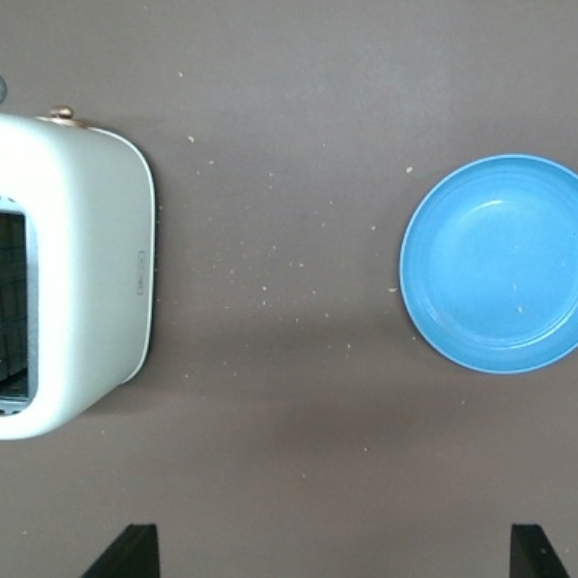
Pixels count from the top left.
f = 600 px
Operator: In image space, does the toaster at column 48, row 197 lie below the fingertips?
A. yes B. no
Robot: B
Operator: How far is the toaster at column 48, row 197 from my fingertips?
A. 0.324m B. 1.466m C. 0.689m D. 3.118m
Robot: A
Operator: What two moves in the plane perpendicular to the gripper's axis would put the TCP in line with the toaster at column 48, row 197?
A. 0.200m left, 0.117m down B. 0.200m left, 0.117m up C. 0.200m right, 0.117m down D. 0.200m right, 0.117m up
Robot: B
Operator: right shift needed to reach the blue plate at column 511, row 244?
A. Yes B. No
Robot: A
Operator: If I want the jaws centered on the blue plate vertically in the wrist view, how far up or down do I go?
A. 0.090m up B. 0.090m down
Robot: A
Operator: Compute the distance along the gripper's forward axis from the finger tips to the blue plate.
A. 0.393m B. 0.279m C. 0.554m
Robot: A
